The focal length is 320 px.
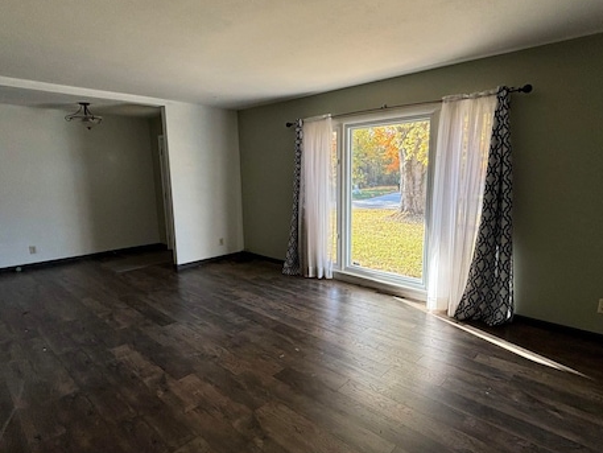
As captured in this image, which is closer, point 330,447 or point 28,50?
point 330,447

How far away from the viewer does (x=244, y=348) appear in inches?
100

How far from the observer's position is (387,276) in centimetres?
372

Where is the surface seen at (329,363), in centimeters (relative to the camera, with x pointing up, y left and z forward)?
(-99, -21, 227)

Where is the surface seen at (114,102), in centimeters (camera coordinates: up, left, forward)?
(159, 237, 440)

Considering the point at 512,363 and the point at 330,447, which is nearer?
the point at 330,447

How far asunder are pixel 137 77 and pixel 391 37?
2.57m

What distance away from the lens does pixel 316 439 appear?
63.4 inches

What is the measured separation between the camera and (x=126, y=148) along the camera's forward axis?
227 inches

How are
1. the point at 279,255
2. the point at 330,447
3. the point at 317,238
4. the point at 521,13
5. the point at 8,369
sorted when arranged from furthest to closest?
1. the point at 279,255
2. the point at 317,238
3. the point at 8,369
4. the point at 521,13
5. the point at 330,447

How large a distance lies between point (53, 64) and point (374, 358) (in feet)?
12.2

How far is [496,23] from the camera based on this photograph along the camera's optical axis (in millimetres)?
2085

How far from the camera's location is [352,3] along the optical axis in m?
1.89

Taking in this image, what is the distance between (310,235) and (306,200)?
47 cm

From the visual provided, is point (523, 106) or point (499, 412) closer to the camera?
point (499, 412)

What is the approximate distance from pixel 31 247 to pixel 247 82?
4.04m

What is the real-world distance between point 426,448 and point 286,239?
3573 millimetres

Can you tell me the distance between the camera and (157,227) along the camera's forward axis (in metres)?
6.28

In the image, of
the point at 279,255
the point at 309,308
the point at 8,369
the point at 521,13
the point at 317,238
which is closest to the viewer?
the point at 521,13

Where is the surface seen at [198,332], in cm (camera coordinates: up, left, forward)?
(-92, 87, 284)

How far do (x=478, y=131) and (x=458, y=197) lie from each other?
0.59m

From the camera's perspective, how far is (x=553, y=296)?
8.24 ft

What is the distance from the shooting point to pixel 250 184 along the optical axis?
5.32 meters
